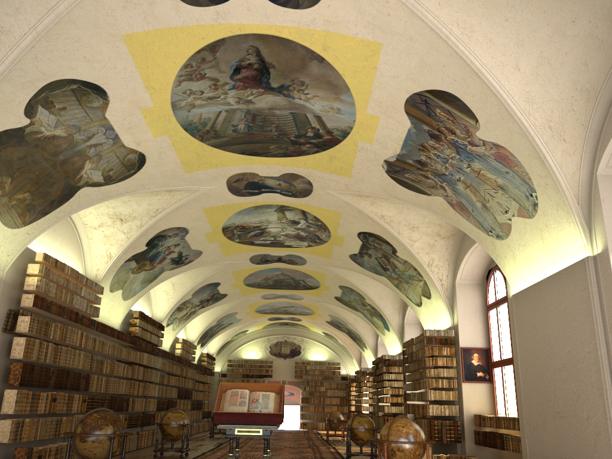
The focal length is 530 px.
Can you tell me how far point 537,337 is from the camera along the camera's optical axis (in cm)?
1030

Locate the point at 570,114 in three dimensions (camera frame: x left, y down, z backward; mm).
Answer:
(-4191, -1991, -8397)

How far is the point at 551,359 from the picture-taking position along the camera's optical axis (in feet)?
31.8

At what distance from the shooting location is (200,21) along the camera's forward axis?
8.56 meters

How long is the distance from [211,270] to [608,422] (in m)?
17.0

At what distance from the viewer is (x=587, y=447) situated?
843 centimetres

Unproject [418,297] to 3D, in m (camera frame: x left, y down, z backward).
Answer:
(-3.87, 1.98, -18.32)

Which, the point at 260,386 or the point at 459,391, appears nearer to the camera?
the point at 260,386

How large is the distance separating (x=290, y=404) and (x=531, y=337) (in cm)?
3383

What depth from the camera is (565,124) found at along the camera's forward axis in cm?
847

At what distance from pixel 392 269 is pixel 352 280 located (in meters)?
4.63

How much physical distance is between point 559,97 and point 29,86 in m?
8.55

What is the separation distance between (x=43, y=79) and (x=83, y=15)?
149cm

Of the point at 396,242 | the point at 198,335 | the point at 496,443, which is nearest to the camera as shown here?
the point at 496,443

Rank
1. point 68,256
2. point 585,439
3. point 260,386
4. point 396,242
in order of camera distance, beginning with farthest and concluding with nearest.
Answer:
1. point 396,242
2. point 68,256
3. point 260,386
4. point 585,439

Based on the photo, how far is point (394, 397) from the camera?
984 inches

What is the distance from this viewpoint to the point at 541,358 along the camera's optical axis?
33.2ft

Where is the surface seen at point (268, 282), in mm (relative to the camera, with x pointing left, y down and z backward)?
(1897, 2114, -26489)

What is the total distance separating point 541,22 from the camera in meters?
7.48

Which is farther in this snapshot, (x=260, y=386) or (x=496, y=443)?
(x=496, y=443)

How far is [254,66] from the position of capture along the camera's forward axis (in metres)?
9.73

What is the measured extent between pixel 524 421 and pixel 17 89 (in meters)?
11.2

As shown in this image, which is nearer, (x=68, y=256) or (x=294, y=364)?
(x=68, y=256)
